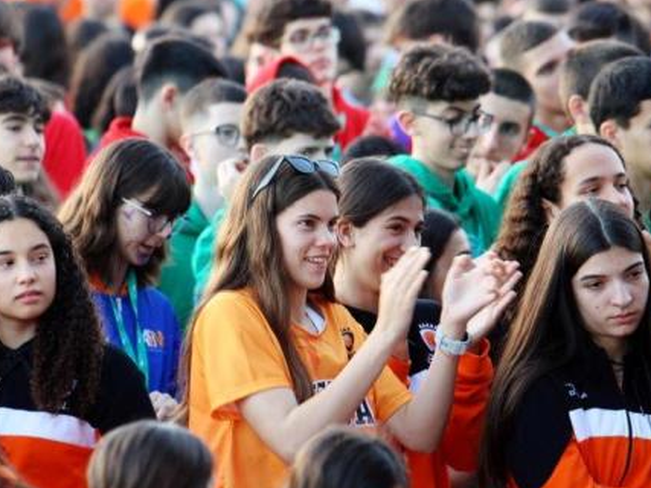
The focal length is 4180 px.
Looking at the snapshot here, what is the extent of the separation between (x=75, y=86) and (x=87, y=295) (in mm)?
10322

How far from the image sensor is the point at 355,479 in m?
8.50

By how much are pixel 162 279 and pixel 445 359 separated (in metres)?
3.36

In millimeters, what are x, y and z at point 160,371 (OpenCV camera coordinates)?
(-473, 365, 11995)

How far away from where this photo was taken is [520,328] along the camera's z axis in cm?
1075

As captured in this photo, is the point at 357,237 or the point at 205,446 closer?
the point at 205,446

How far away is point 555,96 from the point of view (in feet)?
59.5

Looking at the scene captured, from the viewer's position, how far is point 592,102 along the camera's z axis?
48.6 ft

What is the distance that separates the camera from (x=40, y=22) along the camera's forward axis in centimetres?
2168

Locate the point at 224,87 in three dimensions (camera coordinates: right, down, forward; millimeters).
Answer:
(-361, -561, 15015)

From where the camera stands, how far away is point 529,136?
57.4ft

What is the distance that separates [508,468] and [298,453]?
148cm

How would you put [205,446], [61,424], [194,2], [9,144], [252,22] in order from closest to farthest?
[205,446] < [61,424] < [9,144] < [252,22] < [194,2]

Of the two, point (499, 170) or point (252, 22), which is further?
point (252, 22)

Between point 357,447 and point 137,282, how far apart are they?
3.57 m

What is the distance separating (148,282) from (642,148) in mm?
2936

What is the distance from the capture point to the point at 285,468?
404 inches

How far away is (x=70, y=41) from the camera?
23.7 meters

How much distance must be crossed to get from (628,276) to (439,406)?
676mm

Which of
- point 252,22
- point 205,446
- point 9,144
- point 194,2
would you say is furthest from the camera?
point 194,2

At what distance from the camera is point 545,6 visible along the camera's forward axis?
22738 mm

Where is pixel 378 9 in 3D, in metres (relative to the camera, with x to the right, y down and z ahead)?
(0.41, -1.78, 31.81)
